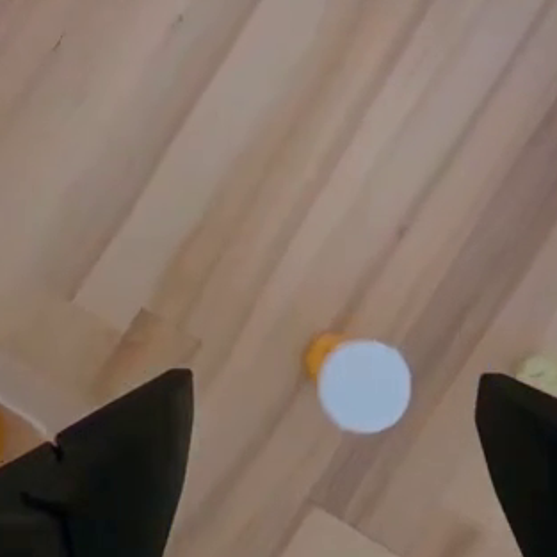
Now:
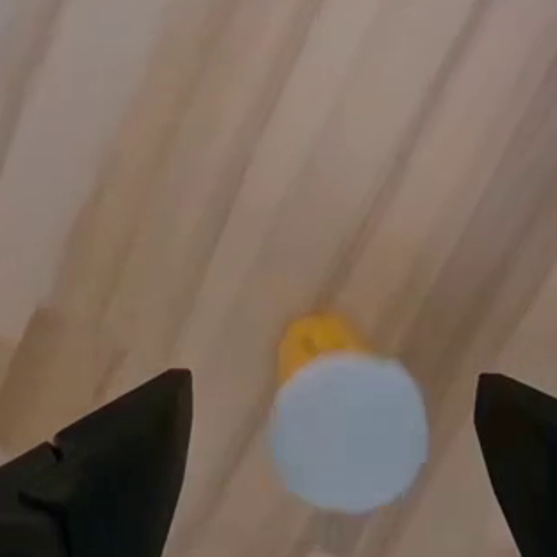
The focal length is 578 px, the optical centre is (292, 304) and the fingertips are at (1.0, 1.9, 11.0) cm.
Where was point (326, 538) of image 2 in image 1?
[327, 496]
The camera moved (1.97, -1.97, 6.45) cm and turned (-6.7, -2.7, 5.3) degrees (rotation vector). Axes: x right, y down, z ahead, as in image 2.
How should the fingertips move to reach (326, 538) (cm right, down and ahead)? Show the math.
Match in image 1: (327, 496)
Lens distortion: small
Corrected for the turn = (327, 496) rotated by (6.7, 2.7, -5.3) degrees = (367, 419)
Disparity in y = 419 - 538 = -119 px
Pixels from centre = 419 - 304 = 115 px
Depth = (focal length * move down - pixels from centre * move ahead) / disparity = (578 * (-1.97) - 115 * 6.45) / (-119) = (-1138.66 - 741.75) / (-119) = -1880.41 / (-119) = 15.8 cm
Right of the camera = (x - centre x) * depth / focal length = (326 - 292) * 15.8 / 578 = 0.9 cm
Down from the camera = (y - centre y) * depth / focal length = (538 - 304) * 15.8 / 578 = 6.4 cm
Offset = (right, down, depth) - fingertips = (0.9, 6.4, 15.8) - (1.0, 1.9, 11.0) = (-0.1, 4.5, 4.8) cm
Would the fingertips close on that exact spot? no
